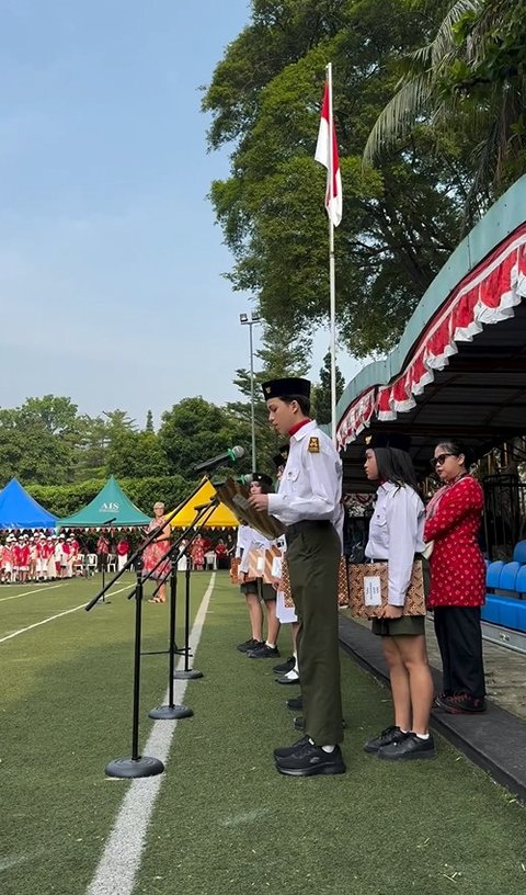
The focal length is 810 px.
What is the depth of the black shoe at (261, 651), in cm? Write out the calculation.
Edges: (247, 652), (279, 652)
Physical span across the view ~ 34.7 cm
Apparent span = 279 - 247 = 32 px
Depth = focal length * physical span / apparent span = 810 * 34.7 / 32 = 878.3 cm
